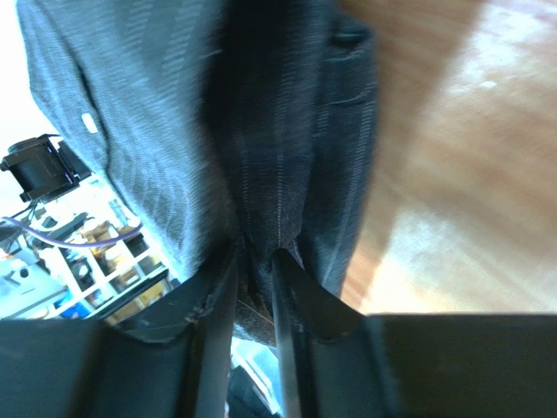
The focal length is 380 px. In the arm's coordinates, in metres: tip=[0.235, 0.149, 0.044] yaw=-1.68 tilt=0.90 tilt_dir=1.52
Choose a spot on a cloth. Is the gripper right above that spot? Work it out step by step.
Cloth: pixel (205, 95)
Spot straight below the gripper: (252, 252)
Error right in the picture ≈ -0.026 m
Error up in the picture ≈ 0.057 m
Picture right, in the arm's axes = (cos(yaw), sin(yaw)) = (cos(-1.68), sin(-1.68)) = (-0.109, -0.994)
Picture up, in the arm's axes = (-sin(yaw), cos(yaw)) = (0.994, -0.109)
Move = error right * picture right + error up * picture up = -0.026 * (-0.109, -0.994) + 0.057 * (0.994, -0.109) = (0.059, 0.020) m
Target = tip + move = (0.235, 0.149) + (0.059, 0.020) = (0.294, 0.169) m
Distance to move = sqrt(0.059^2 + 0.020^2) = 0.062 m
Lined up (within 0.02 m)? 0.062 >= 0.02, so no
